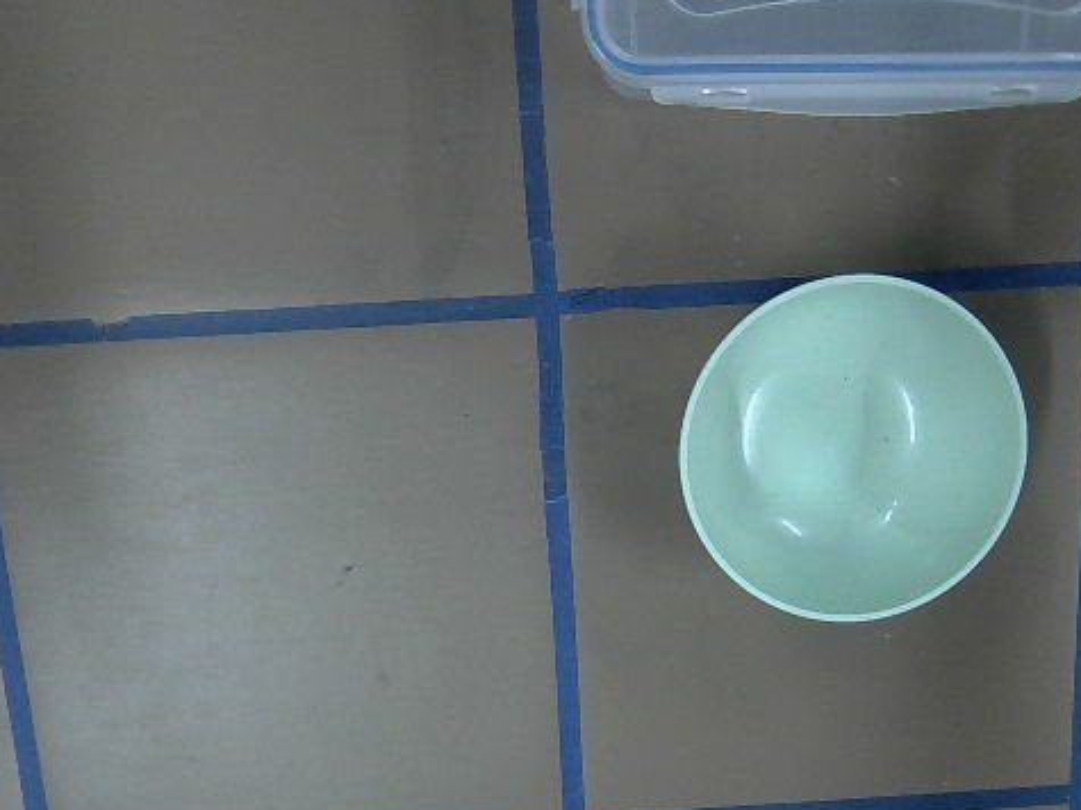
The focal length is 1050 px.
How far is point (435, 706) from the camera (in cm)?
47.9
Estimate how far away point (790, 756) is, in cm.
48.9
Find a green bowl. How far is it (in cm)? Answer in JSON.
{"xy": [852, 444], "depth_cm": 46.0}
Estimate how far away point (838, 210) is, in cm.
44.5
